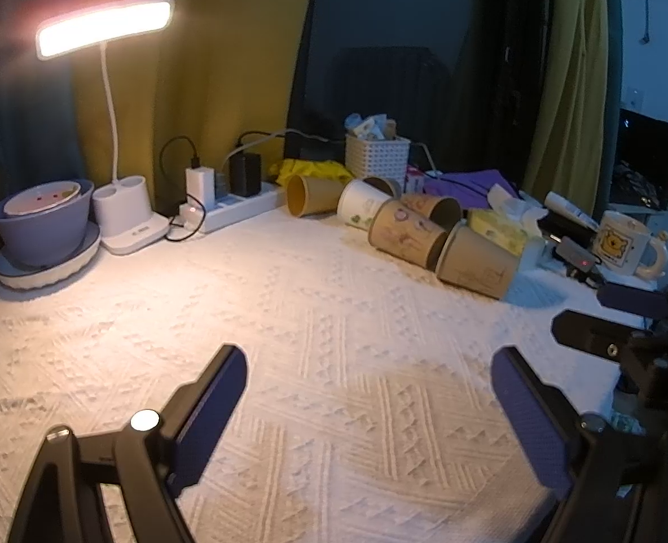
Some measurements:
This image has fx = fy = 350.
What's the camera depth reading for pixel (286, 128)?

22.7 in

What's the range from the camera to pixel (499, 310)?

14.0 in

Report the depth value at pixel (263, 269).

16.0 in

What's the distance to pixel (383, 143) from the camera position?

23.1 in

Of pixel (293, 339) and pixel (140, 207), which is a longer way from the camera?

pixel (140, 207)

What's the as-the-crow-flies distance from pixel (293, 339) to pixel (140, 207)?

12.8 in

What depth would a depth sensor at the camera report for pixel (429, 23)?

31.4 in

